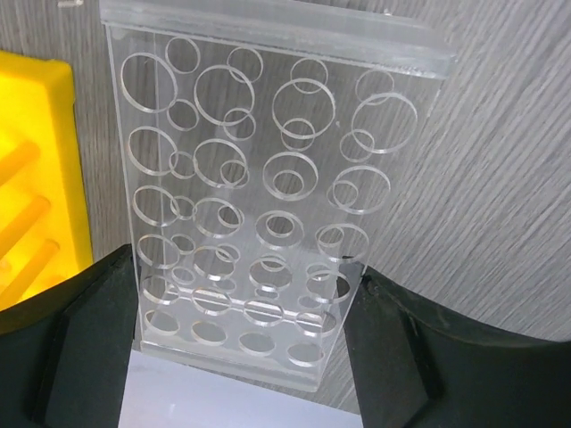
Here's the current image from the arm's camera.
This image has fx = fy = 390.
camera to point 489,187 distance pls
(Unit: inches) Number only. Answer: 6.8
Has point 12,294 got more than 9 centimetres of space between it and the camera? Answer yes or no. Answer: Yes.
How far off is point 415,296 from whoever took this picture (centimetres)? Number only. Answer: 10.3
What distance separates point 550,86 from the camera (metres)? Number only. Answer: 0.146
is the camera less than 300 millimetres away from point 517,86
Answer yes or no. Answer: Yes.
